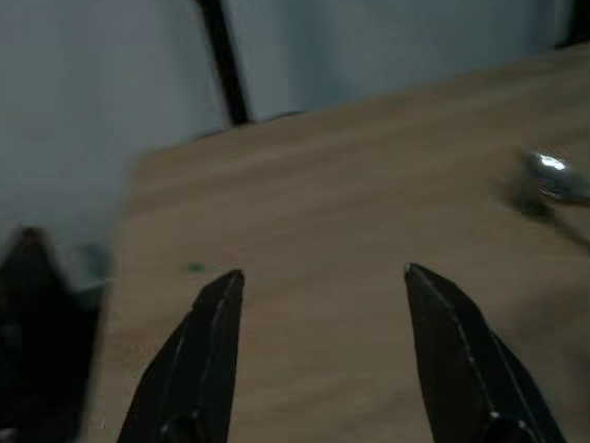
The estimated depth of the spot at pixel (319,182) from the camera is 41.0 centimeters.
The spot at pixel (480,329) and the spot at pixel (319,182) sit about 33.6 centimeters from each other.
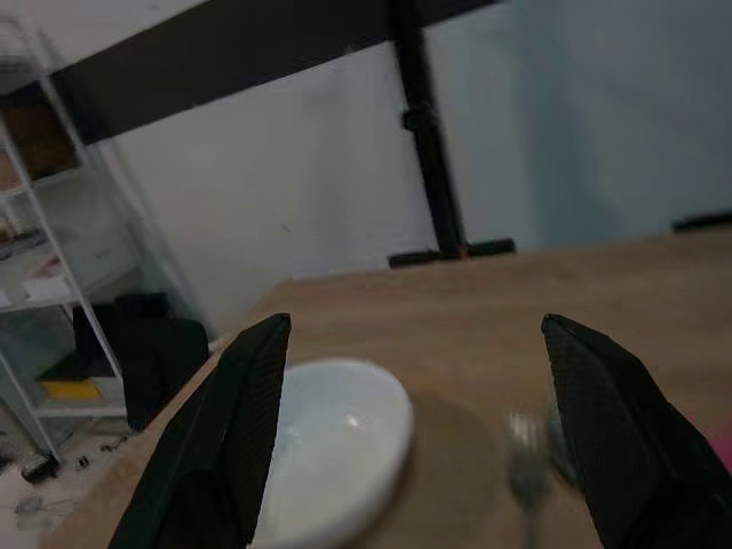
The estimated depth of the spot at pixel (496,498) from the camera is 24.7 centimeters.
The spot at pixel (28,39) and the spot at pixel (454,439) sit about 150.4 centimeters from each other.
